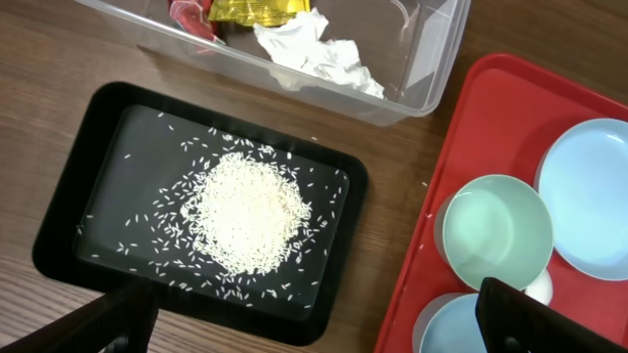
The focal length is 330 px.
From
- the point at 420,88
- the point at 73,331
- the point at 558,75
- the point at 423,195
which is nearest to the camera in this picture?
the point at 73,331

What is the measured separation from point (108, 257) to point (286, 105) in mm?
234

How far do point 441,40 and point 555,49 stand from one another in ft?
0.69

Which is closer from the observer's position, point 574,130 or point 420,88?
point 420,88

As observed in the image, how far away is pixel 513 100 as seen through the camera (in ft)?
1.28

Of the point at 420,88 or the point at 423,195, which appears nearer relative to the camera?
the point at 420,88

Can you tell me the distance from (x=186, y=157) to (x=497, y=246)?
13.80 inches

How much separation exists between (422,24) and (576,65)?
21.1cm

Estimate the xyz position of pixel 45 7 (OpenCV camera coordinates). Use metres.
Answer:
(-0.275, -0.173, 0.342)

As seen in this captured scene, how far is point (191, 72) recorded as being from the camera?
1.157 feet

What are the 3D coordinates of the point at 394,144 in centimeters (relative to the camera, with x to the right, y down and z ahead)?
(9.0, -3.5, 37.0)

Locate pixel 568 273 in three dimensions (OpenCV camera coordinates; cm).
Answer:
(29.6, 11.3, 37.8)

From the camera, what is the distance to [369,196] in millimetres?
363

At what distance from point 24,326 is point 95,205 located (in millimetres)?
129

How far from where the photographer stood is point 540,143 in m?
0.39

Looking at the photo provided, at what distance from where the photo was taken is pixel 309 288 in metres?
0.34

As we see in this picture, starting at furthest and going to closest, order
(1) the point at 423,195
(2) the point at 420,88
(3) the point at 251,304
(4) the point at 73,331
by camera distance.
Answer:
(1) the point at 423,195 > (3) the point at 251,304 > (2) the point at 420,88 > (4) the point at 73,331

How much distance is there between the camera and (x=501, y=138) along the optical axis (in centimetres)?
38.3

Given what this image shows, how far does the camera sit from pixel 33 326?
12.46 inches

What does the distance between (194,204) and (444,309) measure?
0.27 m

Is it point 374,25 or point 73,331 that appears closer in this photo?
point 73,331

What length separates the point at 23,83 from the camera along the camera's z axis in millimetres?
334

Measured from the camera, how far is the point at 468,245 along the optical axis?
1.201ft
